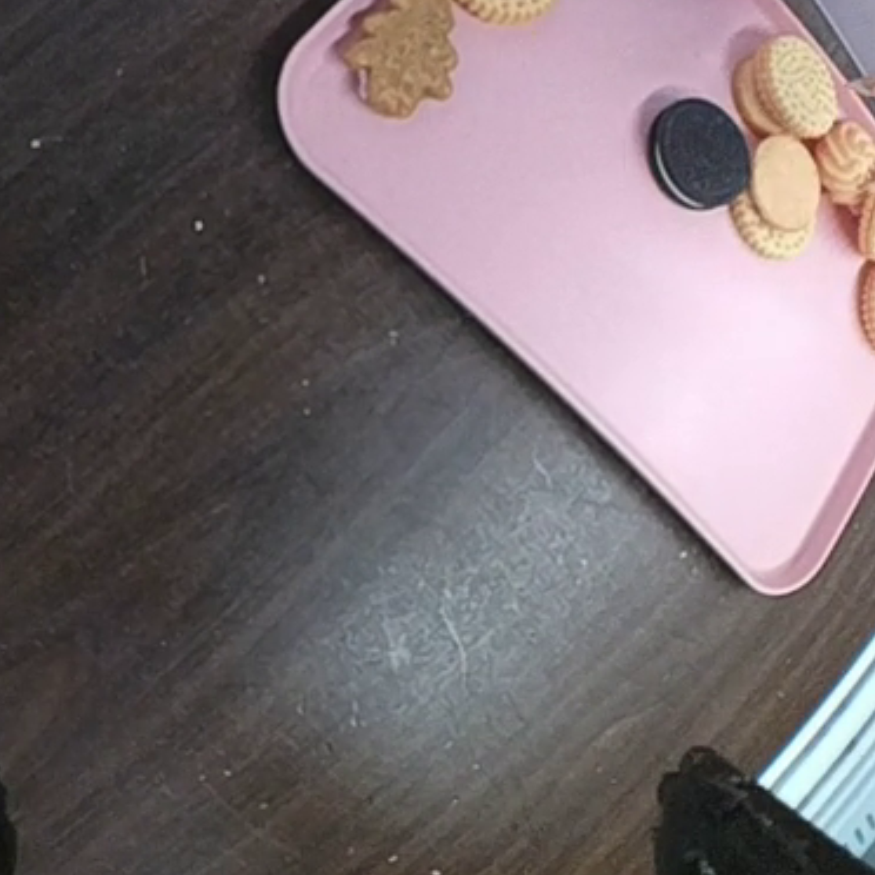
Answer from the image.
Q: Which side should I shove the black cookie located at <699, 156> from, left or right, so it slides out of the frame across the closer side edge?
A: left
Q: Shifting the gripper to the camera's left: is that moving closer to the black cookie located at <699, 156>?
A: no
Q: With pixel x increasing to the right, is the image centre's x minus the tray located at <725, 370>'s x-coordinate positive or negative?
A: negative
